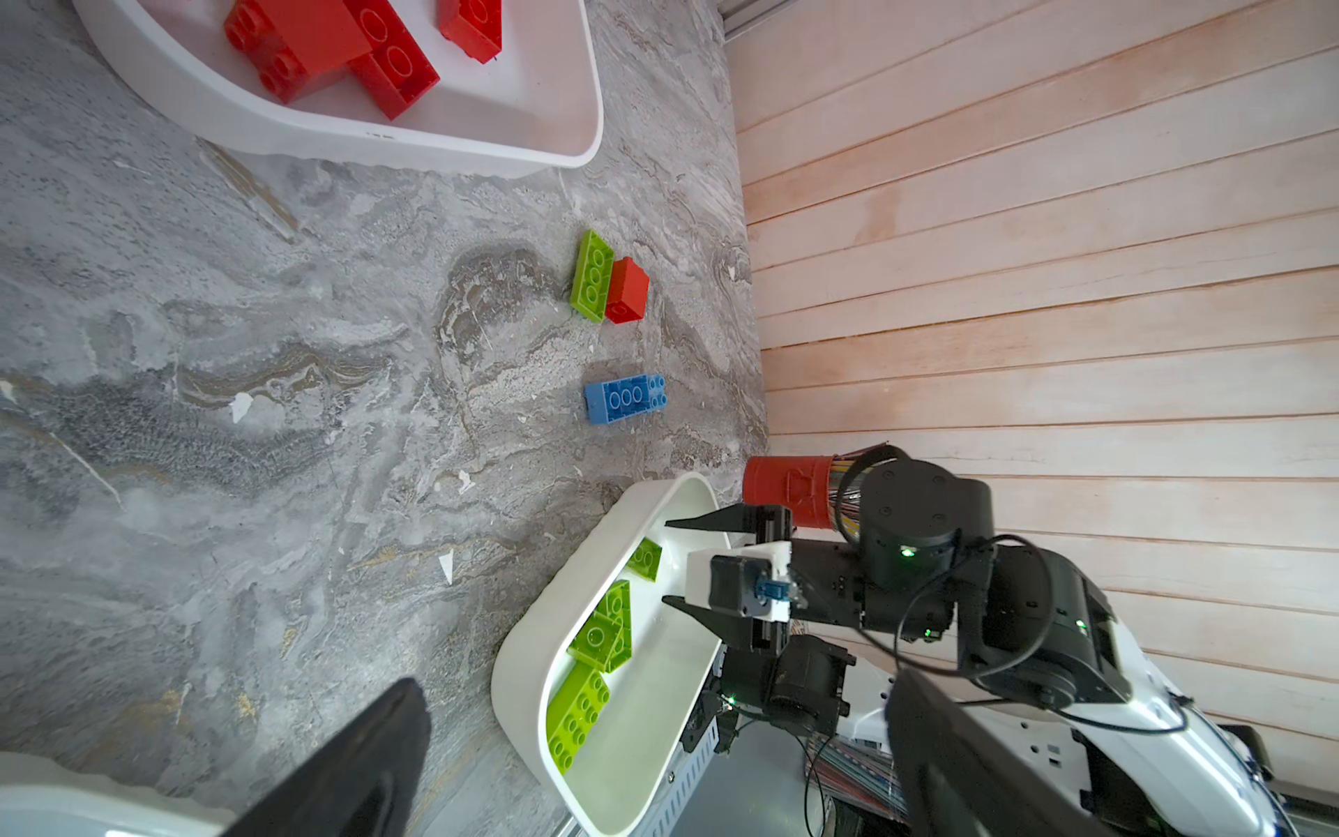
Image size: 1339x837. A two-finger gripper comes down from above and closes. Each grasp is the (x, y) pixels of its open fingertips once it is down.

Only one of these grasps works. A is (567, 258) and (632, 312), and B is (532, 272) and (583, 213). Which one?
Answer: A

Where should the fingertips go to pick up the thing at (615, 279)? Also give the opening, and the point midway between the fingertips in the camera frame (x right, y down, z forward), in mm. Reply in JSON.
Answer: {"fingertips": [[599, 340], [612, 241]], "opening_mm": 89, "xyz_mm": [-42, -116, 410]}

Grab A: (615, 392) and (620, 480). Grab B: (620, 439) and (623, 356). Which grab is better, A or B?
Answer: B

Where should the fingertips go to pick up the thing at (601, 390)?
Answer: [[619, 366], [626, 427]]

